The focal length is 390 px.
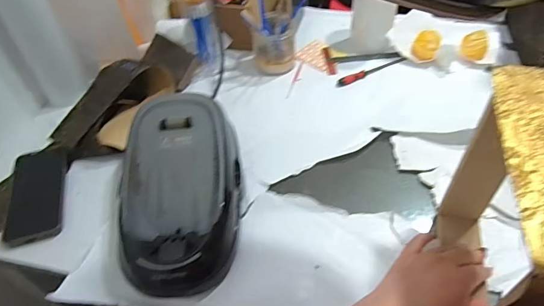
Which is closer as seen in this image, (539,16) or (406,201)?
(406,201)

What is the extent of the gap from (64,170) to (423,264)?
0.540 metres

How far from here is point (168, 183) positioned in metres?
0.545

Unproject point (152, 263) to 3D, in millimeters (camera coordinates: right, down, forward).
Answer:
(-141, 130, 468)

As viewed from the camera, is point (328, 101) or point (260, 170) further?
point (328, 101)

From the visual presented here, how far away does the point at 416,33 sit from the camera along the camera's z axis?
803 mm

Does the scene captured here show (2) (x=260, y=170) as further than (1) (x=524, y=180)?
Yes

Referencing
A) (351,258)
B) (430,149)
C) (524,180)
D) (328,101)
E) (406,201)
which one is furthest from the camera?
(328,101)

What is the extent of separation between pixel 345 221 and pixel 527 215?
29.4 cm

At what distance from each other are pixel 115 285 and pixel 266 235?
0.649 feet

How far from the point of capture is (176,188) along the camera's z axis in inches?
21.39

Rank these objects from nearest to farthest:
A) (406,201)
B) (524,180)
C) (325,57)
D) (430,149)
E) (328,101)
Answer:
1. (524,180)
2. (406,201)
3. (430,149)
4. (328,101)
5. (325,57)

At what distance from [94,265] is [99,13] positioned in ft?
1.349

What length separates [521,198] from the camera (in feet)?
0.869

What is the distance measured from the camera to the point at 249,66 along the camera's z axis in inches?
30.53

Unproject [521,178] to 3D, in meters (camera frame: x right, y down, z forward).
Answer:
(0.178, 0.018, 0.276)

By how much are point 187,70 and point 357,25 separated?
0.346m

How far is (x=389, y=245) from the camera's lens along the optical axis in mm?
514

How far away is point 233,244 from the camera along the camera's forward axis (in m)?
0.519

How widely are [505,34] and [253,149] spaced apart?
595 millimetres

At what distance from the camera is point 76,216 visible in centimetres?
57.6

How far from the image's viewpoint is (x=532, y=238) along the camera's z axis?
247mm

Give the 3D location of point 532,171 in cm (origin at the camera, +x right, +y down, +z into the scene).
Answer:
(18.6, 1.3, 27.7)
